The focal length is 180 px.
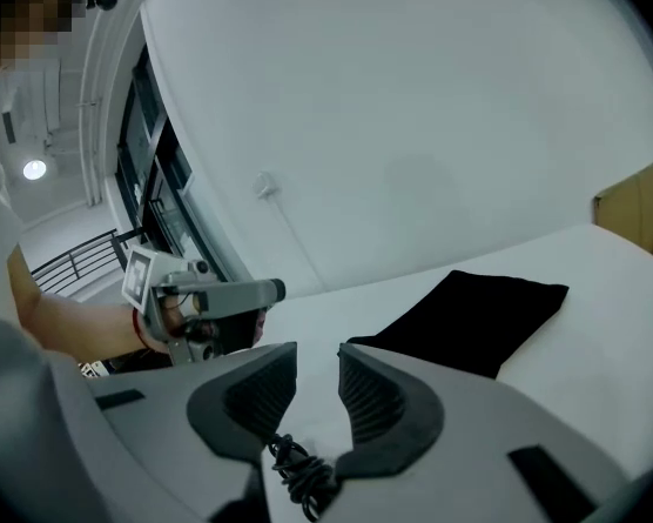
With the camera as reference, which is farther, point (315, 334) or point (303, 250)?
point (303, 250)

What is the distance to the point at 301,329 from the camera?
0.519 meters

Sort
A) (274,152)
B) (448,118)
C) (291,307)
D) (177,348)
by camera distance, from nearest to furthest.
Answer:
(177,348)
(448,118)
(274,152)
(291,307)

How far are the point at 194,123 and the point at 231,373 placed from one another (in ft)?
3.810

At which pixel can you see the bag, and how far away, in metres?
(476,309), 0.250 metres

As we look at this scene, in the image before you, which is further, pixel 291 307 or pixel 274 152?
pixel 291 307

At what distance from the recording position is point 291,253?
2.463 ft

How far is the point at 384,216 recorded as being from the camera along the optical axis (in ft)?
1.761

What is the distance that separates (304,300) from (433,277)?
50.2cm

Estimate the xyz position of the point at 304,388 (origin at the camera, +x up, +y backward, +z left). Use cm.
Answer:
(-24.1, -29.3, 3.9)

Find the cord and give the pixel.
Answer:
[297, 475]

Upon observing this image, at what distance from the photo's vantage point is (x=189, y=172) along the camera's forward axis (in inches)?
53.62

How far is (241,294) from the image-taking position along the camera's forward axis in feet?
0.497

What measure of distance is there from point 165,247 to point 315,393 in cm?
320.3

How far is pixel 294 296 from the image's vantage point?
856 millimetres

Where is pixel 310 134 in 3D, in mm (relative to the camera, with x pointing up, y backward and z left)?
(417, -507, 49)

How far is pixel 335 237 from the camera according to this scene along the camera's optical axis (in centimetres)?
63.8

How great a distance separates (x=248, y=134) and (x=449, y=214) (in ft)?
2.549

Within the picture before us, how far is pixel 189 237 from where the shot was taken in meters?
1.679
